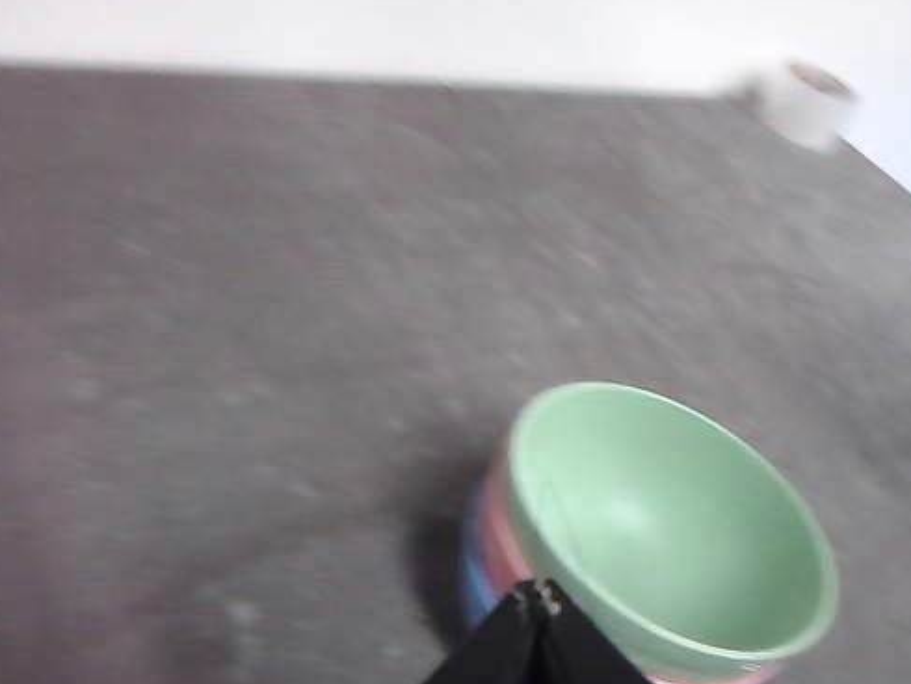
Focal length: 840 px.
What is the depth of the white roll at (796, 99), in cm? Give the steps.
Real span ≈ 11.0 cm
Edges: (763, 83), (843, 123)
Span in the image = √((843 - 763)² + (123 - 83)²) = 89 px
Distance = focal length × real span / span in the image = 840 × 11.0 / 89 = 103.8 cm
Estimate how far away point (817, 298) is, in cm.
77.7
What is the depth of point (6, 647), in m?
0.342
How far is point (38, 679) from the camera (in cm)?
33.7
